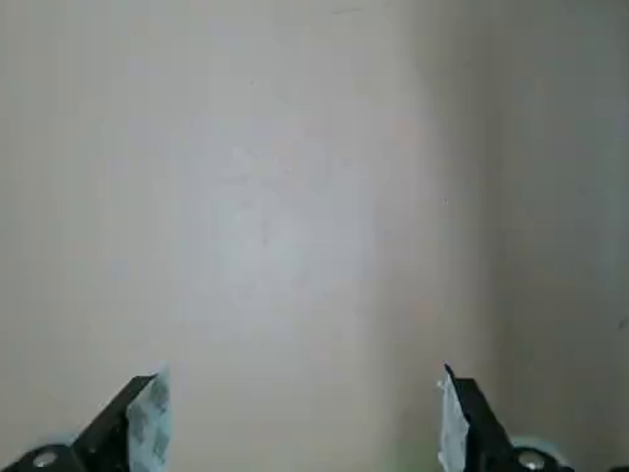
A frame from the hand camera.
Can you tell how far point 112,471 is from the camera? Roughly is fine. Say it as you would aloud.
eleven centimetres
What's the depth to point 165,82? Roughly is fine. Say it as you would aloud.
fifty-four centimetres
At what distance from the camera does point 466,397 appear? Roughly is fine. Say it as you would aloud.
twelve centimetres
